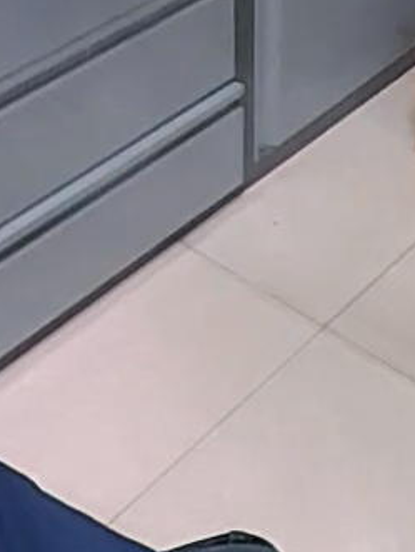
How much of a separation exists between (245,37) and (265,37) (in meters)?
0.052

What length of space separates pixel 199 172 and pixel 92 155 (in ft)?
0.628

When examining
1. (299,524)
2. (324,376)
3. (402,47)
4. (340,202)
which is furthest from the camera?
(402,47)

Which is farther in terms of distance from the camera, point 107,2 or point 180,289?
point 180,289

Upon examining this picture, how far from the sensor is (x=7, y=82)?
39.93 inches

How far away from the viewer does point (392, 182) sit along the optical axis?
1.447m

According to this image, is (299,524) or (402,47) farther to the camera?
(402,47)

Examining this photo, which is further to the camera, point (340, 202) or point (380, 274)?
point (340, 202)

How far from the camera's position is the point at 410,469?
42.86 inches

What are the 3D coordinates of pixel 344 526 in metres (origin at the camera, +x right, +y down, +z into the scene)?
(0.155, 0.284, 1.046)

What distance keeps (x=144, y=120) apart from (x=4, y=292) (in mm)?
267

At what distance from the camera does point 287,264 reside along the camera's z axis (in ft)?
4.439

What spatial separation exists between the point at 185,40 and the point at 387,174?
16.73 inches

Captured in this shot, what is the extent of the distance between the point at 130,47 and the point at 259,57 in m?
0.255

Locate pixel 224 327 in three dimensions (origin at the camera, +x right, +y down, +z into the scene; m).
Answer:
(0.022, 0.069, 1.247)

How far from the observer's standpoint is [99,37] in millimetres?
1082

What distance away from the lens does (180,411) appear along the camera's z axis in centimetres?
115.3

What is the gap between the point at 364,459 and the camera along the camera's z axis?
1101mm

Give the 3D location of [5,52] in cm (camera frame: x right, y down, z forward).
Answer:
(-19.8, -21.9, 98.1)

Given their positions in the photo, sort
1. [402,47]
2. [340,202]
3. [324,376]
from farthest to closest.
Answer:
[402,47] → [340,202] → [324,376]

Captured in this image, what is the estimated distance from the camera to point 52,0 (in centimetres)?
101.2

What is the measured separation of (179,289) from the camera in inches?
51.41

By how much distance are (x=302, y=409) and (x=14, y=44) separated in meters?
0.531
